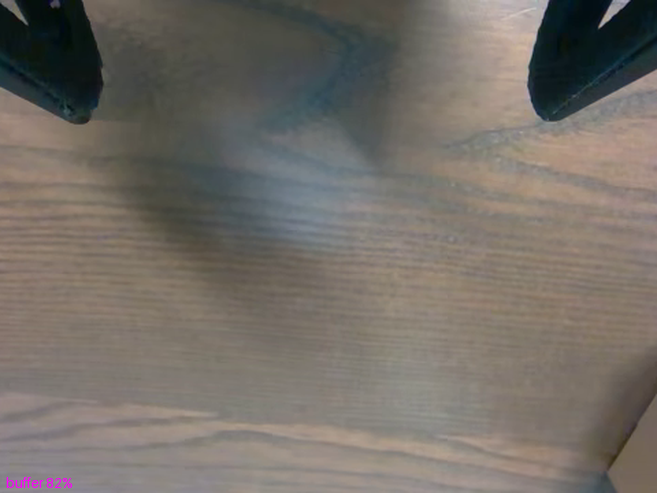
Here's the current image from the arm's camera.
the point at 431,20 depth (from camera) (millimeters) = 165
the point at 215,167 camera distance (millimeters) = 197
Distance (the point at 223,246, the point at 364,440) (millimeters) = 158
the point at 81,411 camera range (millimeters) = 284
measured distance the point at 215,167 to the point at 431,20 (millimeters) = 106
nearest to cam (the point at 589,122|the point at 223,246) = point at 589,122
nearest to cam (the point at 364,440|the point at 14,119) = point at 14,119
